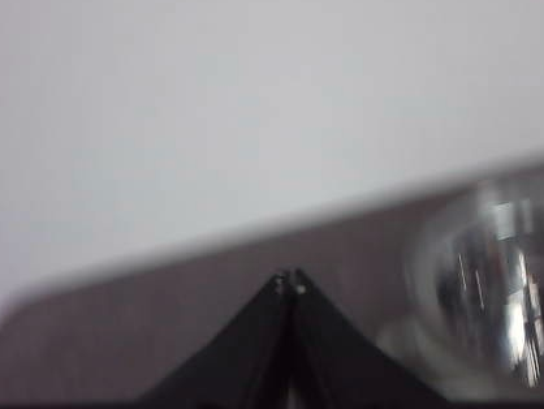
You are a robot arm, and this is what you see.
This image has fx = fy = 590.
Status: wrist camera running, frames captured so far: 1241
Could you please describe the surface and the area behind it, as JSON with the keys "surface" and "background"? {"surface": "dark, brownish-grey", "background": "plain, pale grey-white"}
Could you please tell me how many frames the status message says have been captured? The status message says that 1241 frames have been captured so far.
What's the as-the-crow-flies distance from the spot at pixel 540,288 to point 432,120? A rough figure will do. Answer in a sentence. The estimated distance from point 432,120 to the spot at pixel 540,288 is 0.45 metres.
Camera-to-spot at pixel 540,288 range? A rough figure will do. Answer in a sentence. From the viewpoint of this photo, the spot at pixel 540,288 is 0.43 metres away.
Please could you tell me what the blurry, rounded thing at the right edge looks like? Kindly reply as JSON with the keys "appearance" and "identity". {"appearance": "shiny and silvery or clear, with bright reflections and a pale rim", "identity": "uncertain, possibly a metal or glass bowl or lid"}
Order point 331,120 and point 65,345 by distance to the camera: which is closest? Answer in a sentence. Of point 65,345 and point 331,120, the one nearer the lens is point 65,345.
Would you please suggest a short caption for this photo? Blurry wrist-camera view with dark gripper
